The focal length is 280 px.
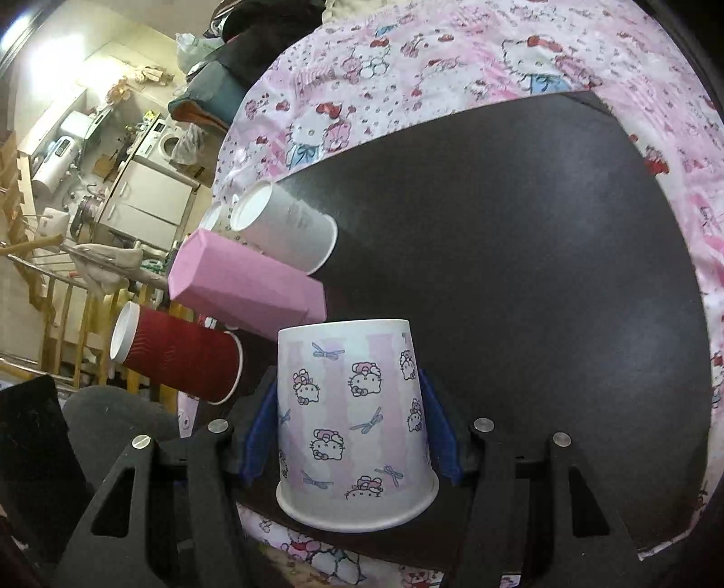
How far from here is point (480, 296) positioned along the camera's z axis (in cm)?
17.2

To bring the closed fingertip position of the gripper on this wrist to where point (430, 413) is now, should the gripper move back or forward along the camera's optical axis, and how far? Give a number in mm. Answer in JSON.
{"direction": "back", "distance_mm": 33}

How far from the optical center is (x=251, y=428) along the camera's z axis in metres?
0.079

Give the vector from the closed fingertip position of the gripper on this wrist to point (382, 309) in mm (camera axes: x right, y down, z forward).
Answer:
(23, -30, 83)

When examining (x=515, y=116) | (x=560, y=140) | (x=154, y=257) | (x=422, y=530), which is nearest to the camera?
(x=422, y=530)

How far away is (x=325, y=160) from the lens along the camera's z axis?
318 millimetres

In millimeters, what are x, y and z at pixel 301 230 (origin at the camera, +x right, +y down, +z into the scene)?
(-42, -60, 230)

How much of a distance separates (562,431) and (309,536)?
200mm

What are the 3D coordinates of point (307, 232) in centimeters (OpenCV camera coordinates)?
(-3.7, -5.9, 23.6)

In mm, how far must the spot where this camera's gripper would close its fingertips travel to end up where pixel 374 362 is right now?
44

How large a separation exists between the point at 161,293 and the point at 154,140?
5.238ft

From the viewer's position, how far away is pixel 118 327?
0.654ft

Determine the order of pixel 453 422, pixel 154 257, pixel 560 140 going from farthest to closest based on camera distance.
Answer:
pixel 154 257 > pixel 560 140 > pixel 453 422

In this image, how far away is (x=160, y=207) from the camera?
6.712 feet

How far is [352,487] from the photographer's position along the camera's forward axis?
0.250 ft

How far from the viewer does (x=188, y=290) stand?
15.0 cm

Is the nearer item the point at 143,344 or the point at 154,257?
the point at 143,344

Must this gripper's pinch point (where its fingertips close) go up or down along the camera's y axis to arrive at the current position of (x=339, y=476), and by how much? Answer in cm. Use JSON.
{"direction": "down", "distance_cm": 2.1}

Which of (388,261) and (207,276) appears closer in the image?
(207,276)

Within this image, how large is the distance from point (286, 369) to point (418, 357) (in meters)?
0.113

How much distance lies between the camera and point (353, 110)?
32.2 cm

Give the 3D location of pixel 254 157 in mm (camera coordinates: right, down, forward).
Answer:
(-161, -242, 405)

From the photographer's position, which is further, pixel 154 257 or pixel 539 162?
pixel 154 257

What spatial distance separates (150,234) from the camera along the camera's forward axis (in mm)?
1964

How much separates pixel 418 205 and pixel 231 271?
0.516 ft

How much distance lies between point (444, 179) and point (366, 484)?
22.8 cm
